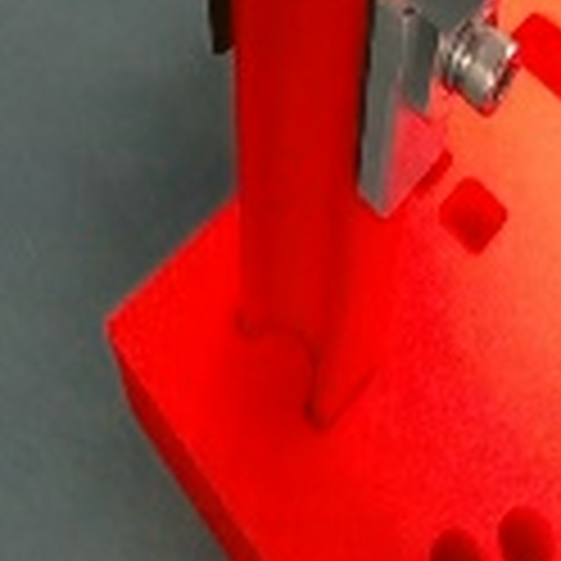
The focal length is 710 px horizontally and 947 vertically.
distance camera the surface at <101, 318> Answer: 27.7 cm
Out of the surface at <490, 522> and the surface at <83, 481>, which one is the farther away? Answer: The surface at <83, 481>
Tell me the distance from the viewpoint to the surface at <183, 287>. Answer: 22.5 cm
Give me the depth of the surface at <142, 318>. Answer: 22.1 cm
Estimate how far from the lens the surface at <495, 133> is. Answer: 25.2 cm
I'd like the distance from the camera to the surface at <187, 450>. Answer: 20.5 cm
